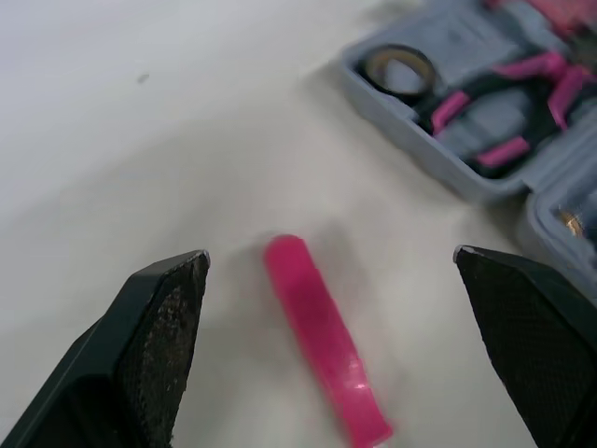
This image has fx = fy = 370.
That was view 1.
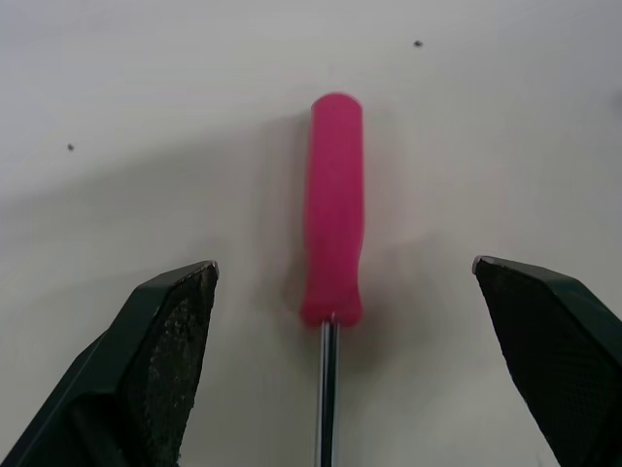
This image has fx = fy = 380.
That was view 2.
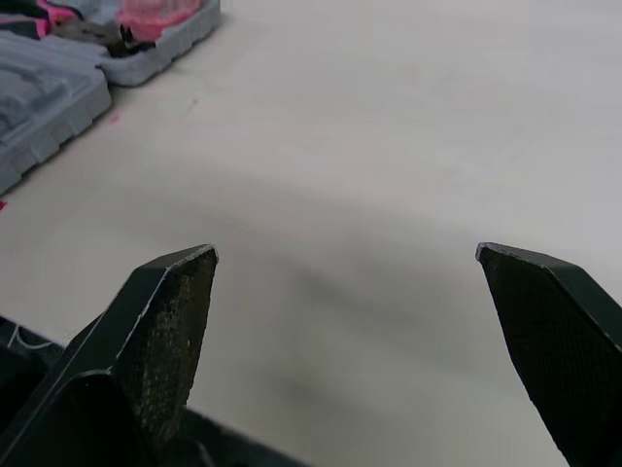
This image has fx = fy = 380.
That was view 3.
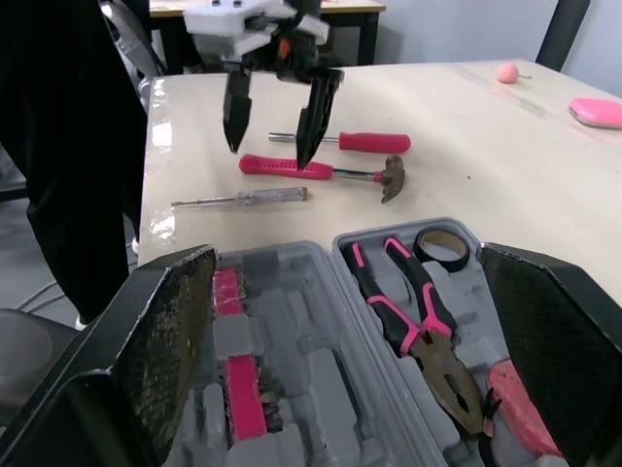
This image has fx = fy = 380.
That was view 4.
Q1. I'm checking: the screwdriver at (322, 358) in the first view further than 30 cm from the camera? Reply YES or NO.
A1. NO

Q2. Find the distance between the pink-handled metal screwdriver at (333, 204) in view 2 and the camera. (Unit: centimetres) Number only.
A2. 12.1

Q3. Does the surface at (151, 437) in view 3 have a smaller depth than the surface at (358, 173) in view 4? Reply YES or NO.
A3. YES

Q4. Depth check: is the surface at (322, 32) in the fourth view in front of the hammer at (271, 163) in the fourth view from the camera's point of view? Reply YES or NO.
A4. YES

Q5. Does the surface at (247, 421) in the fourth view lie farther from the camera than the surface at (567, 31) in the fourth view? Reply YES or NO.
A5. NO

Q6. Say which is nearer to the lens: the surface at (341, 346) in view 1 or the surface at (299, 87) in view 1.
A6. surface at (341, 346) in view 1

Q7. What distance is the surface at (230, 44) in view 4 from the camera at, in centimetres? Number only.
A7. 25.3

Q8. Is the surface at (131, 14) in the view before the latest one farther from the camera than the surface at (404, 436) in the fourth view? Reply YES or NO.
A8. YES

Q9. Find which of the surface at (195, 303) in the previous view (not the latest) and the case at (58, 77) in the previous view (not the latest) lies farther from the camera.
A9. case at (58, 77) in the previous view (not the latest)

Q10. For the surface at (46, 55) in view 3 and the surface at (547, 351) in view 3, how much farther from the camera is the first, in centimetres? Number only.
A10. 17.8

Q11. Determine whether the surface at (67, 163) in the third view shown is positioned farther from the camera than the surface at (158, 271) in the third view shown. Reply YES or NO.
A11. YES

